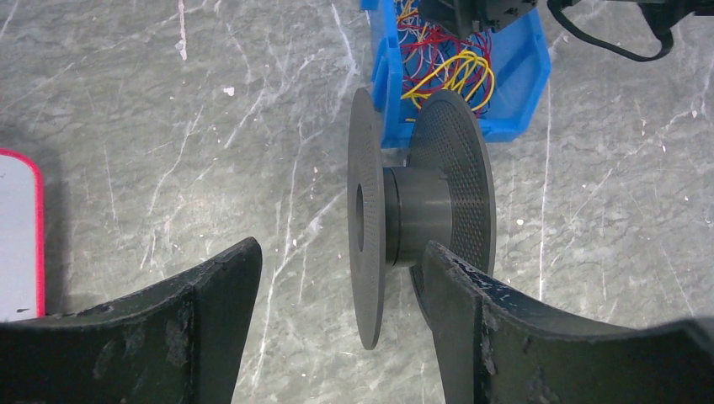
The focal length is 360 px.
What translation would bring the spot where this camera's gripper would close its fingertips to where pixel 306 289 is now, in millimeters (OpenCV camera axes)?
(-45, 70, 223)

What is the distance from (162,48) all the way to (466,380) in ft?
1.54

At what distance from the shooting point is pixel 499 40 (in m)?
0.40

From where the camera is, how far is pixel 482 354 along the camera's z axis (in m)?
0.08

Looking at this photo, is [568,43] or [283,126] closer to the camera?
[283,126]

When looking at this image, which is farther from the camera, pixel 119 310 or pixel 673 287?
pixel 673 287

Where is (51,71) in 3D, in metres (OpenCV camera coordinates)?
(-0.337, -0.146, 0.398)

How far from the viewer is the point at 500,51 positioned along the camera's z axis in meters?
0.40

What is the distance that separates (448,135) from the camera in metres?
0.27

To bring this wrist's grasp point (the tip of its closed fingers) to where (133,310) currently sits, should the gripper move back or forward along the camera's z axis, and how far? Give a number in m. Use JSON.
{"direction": "back", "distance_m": 0.074}

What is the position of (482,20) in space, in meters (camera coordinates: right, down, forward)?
(0.096, -0.139, 0.273)

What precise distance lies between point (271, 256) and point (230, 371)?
0.27 m

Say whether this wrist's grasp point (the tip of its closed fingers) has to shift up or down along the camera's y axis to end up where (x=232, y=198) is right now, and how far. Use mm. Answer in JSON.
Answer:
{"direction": "up", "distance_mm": 24}

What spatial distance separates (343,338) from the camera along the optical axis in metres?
0.36

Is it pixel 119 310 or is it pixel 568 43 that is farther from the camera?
pixel 568 43

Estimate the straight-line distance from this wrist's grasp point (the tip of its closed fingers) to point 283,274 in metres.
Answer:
0.24

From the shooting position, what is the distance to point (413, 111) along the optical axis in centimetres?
41.0

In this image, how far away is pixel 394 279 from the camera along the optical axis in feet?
1.26

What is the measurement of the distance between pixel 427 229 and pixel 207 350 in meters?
0.20

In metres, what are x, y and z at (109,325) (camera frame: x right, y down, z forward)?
(-0.043, 0.021, 0.063)

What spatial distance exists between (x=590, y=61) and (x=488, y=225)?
0.40m

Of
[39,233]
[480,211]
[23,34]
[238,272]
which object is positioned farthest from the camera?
[23,34]

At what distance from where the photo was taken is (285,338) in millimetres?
360

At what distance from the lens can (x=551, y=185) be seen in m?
0.43

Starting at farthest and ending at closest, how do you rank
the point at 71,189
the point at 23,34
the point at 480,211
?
the point at 23,34
the point at 71,189
the point at 480,211

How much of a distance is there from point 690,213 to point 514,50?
30.7cm

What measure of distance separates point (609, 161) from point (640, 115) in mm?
85
